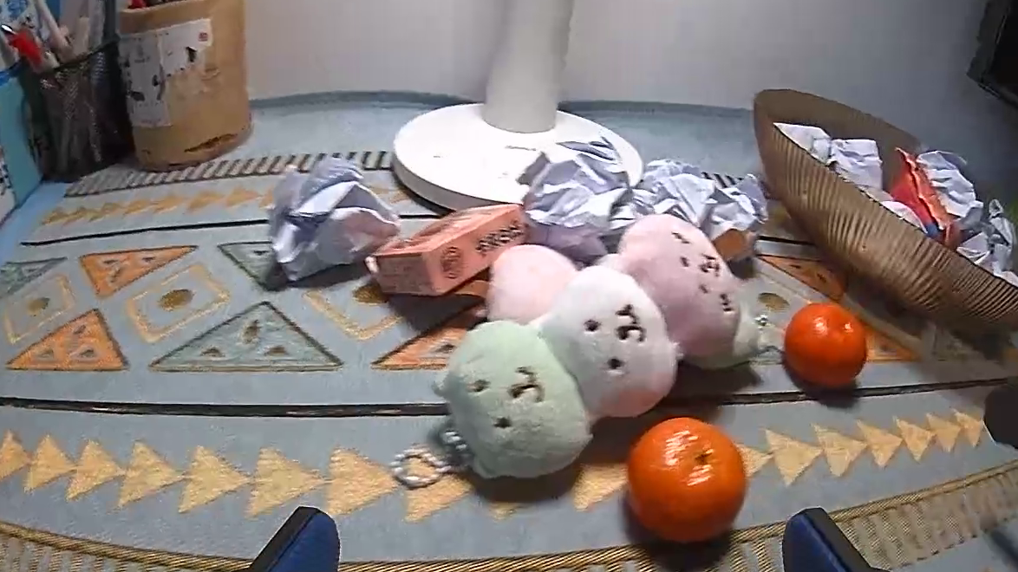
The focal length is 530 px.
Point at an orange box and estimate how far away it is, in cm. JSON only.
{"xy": [426, 263], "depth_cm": 19.4}
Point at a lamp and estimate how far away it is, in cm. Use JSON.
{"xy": [460, 157], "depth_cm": 29.4}
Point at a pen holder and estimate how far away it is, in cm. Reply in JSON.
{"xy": [185, 48], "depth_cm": 23.3}
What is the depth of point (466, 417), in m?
0.158
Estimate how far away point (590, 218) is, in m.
0.206
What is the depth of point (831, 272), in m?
0.306
